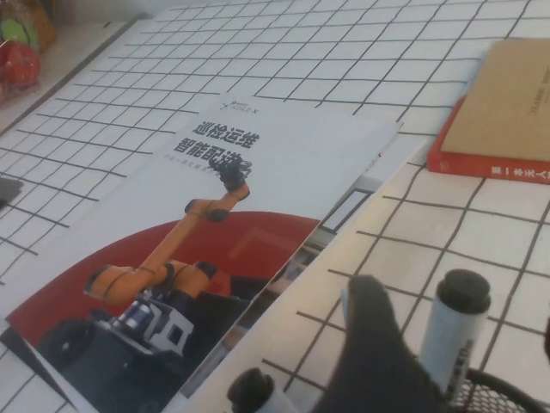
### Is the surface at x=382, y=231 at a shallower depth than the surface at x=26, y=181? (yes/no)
Yes.

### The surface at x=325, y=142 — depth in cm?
Approximately 42.1 cm.

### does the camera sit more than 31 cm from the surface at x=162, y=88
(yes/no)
Yes.

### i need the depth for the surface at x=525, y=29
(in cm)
Approximately 51.3 cm.

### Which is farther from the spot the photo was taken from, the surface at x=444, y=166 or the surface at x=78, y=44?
The surface at x=78, y=44.

